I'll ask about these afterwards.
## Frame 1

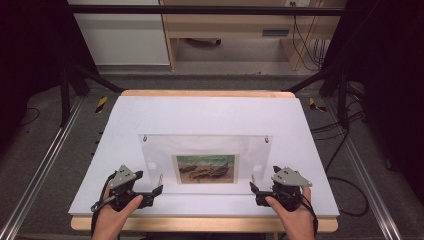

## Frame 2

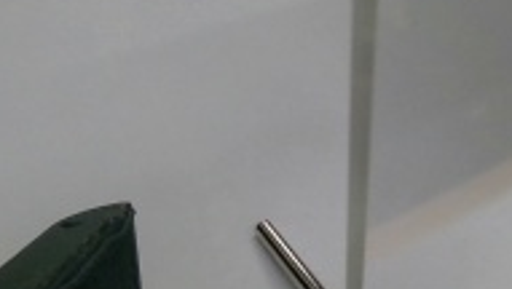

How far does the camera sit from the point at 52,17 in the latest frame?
24.3cm
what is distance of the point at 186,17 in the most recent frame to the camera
24.6cm
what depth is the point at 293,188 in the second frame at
18.5cm
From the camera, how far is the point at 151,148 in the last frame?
19.6cm
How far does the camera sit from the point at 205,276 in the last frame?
16.3cm
